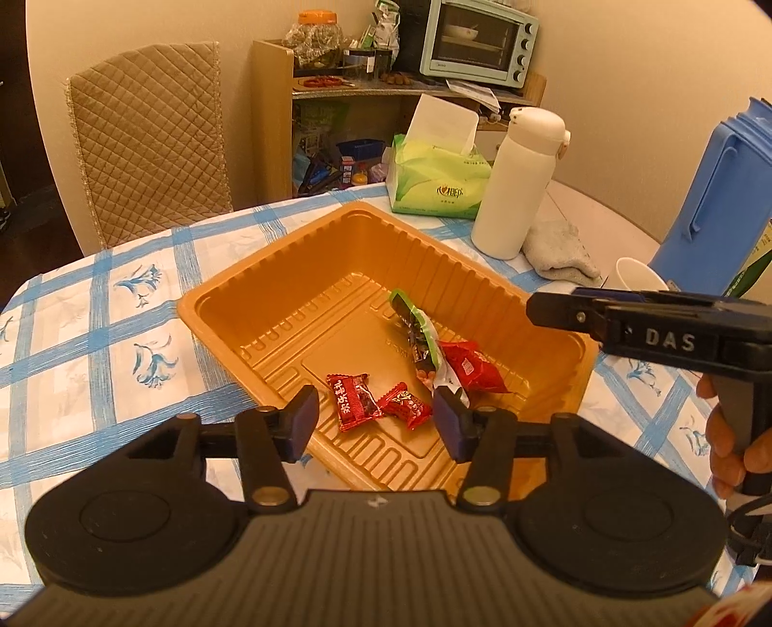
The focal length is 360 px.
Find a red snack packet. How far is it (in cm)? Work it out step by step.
Position in the image: (475, 373)
Edge pixels: (457, 376), (486, 359)
Size in the image = sqrt((486 - 457)^2 + (376 - 359)^2) = 34 px
Actual size: about 2.8 cm
Distance from the camera = focal length * actual size / size in the image = 360 * 2.8 / 34 = 29.6 cm
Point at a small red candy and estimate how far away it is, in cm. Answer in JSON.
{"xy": [398, 401], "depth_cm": 26.8}
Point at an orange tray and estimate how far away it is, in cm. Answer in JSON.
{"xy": [304, 310], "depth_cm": 34.1}
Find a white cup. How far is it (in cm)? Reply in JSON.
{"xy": [631, 275], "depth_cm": 33.8}
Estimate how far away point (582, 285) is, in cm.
42.3
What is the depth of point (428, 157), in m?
0.44
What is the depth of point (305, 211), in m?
0.46
